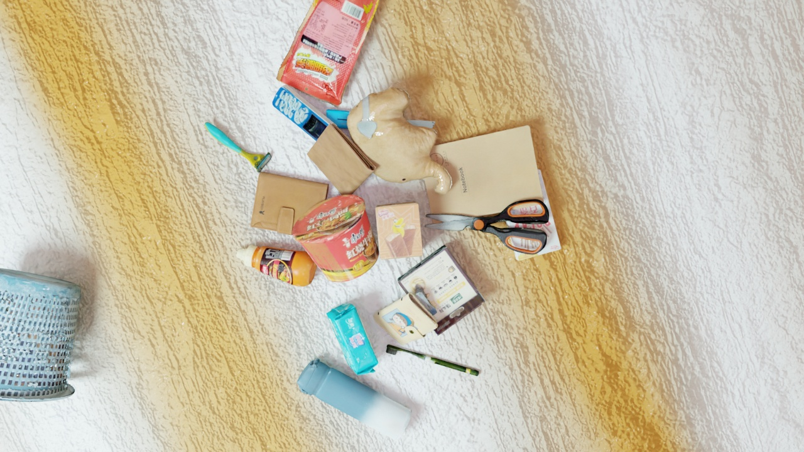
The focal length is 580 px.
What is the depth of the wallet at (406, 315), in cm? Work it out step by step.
Edges: (392, 303), (422, 337)
Physical span ≈ 8.6 cm
Apparent span = √((422 − 392)² + (337 − 303)²) = 45 px
Distance = focal length × physical span ÷ apparent span = 580 × 8.6 ÷ 45 = 110.8 cm
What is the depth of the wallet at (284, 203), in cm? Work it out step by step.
Edges: (256, 185), (326, 198)
Physical span ≈ 13.2 cm
Apparent span = √((326 − 256)² + (198 − 185)²) = 71 px
Distance = focal length × physical span ÷ apparent span = 580 × 13.2 ÷ 71 = 107.8 cm
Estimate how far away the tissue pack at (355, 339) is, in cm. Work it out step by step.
Edges: (339, 305), (367, 373)
Physical span ≈ 13.6 cm
Apparent span = √((367 − 339)² + (373 − 305)²) = 74 px
Distance = focal length × physical span ÷ apparent span = 580 × 13.6 ÷ 74 = 106.6 cm
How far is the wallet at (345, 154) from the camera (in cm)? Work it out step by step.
Edges: (318, 137), (361, 184)
Physical span ≈ 11.6 cm
Apparent span = √((361 − 318)² + (184 − 137)²) = 64 px
Distance = focal length × physical span ÷ apparent span = 580 × 11.6 ÷ 64 = 105.1 cm
